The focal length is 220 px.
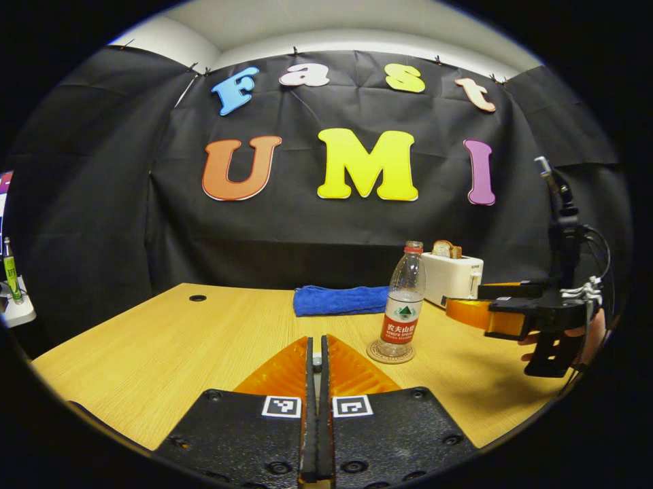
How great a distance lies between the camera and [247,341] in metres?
0.321

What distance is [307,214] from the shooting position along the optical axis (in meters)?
0.653

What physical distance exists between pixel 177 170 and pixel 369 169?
2.367ft

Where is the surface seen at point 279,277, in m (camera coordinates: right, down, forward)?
(-0.149, 0.119, 0.661)

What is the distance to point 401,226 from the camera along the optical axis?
2.116 feet

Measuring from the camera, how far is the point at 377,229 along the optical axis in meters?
0.647

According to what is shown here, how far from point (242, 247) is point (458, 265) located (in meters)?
0.628

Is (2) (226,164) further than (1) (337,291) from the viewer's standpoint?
Yes

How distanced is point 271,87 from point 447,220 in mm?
956

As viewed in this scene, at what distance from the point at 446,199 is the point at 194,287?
35.17 inches

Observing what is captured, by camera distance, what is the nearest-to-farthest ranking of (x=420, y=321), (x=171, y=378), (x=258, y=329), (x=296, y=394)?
1. (x=296, y=394)
2. (x=171, y=378)
3. (x=258, y=329)
4. (x=420, y=321)

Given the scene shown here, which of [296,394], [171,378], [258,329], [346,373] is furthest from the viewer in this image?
[258,329]

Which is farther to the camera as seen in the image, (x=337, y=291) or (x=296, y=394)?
(x=337, y=291)

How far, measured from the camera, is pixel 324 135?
25.91 inches

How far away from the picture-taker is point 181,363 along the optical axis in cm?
21.2

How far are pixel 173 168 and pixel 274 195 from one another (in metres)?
0.473

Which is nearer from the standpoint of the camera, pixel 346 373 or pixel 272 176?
pixel 346 373

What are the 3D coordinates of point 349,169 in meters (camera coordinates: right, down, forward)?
(0.077, -0.275, 0.652)

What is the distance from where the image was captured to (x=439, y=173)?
63.3 cm

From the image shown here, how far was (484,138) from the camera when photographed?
0.598 metres

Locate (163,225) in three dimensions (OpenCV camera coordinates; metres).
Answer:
(-0.634, -0.089, 0.660)

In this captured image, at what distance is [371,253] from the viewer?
2.131 feet

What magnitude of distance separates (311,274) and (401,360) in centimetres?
43.0
